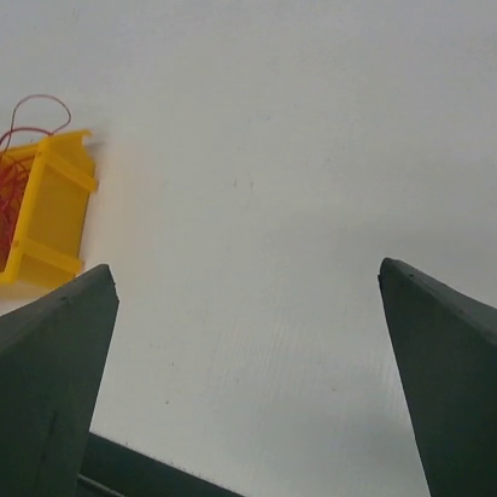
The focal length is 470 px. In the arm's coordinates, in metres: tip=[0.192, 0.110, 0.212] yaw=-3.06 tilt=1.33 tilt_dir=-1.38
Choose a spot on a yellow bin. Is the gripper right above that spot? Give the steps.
Yellow bin: pixel (42, 261)
Where the gripper would land: (370, 355)
Gap right in the image: about -0.273 m
Gap up in the image: about 0.091 m
Image right, in the arm's axes = (cos(yaw), sin(yaw)) = (cos(-3.06), sin(-3.06)) = (-0.997, -0.082)
Image up, in the arm's axes = (-sin(yaw), cos(yaw)) = (0.082, -0.997)
Move = gap right * image right + gap up * image up = -0.273 * (-0.997, -0.082) + 0.091 * (0.082, -0.997) = (0.280, -0.068) m
Target = tip + move = (0.192, 0.110) + (0.280, -0.068) = (0.472, 0.042) m
Length of the move = sqrt(0.280^2 + (-0.068)^2) = 0.288 m
Lined up (within 0.02 m)? 0.288 >= 0.02, so no
